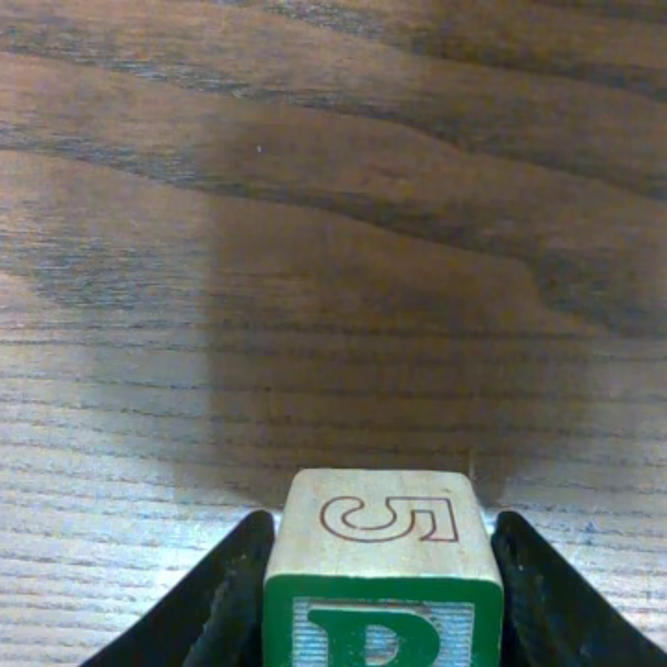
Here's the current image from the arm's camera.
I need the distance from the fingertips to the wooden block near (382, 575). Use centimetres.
2 centimeters
